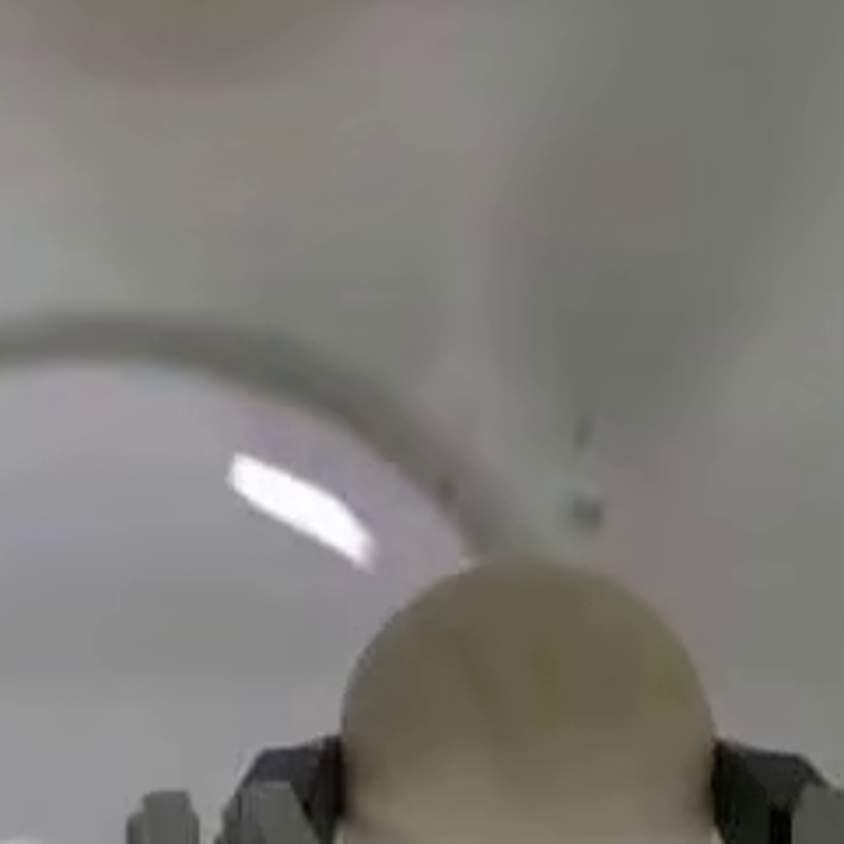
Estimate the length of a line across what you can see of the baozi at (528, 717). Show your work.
Actual size ≈ 7.1 cm
Opposite edges: (341, 717), (709, 717)
Apparent size = 709 - 341 = 368 px
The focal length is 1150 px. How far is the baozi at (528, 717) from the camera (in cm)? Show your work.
Depth = focal length × actual size / apparent size = 1150 × 7.1 / 368 = 22.2 cm
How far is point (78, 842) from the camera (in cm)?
36.0
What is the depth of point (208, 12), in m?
0.390
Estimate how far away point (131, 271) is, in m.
0.379
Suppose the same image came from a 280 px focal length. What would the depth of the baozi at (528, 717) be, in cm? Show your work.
Depth = focal length × actual size / apparent size = 280 × 7.1 / 368 = 5.4 cm
